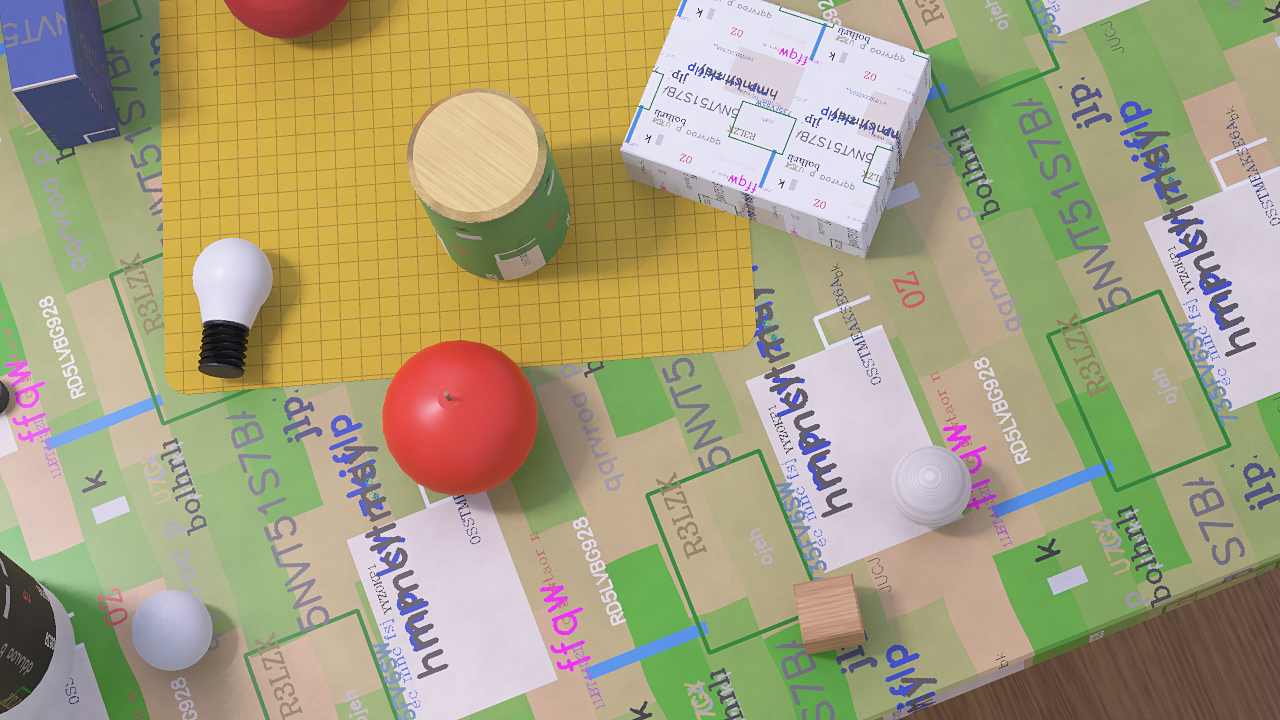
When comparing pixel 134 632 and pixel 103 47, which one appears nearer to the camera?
pixel 134 632

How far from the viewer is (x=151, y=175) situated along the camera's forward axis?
6.345ft

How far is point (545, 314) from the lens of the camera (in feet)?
6.191

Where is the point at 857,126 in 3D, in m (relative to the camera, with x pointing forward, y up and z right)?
(1.848, 0.125, 0.116)

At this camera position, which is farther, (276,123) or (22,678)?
(276,123)

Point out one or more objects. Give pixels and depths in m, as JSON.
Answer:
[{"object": "box", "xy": [778, 119], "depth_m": 1.854}, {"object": "block", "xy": [829, 614], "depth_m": 1.793}]

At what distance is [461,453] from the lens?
1800mm

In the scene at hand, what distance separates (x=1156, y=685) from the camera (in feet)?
8.046

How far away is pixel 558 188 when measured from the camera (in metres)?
1.847

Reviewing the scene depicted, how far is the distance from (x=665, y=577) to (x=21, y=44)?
1.473 ft

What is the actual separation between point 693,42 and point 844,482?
0.826 feet

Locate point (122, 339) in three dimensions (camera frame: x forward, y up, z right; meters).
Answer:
(1.909, 0.011, -0.286)

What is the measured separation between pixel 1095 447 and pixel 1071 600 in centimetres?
8.4

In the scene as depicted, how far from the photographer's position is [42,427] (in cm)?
189.9

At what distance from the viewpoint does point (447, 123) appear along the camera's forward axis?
1.806m

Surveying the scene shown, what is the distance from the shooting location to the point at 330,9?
1.904 meters

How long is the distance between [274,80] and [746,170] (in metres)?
0.284
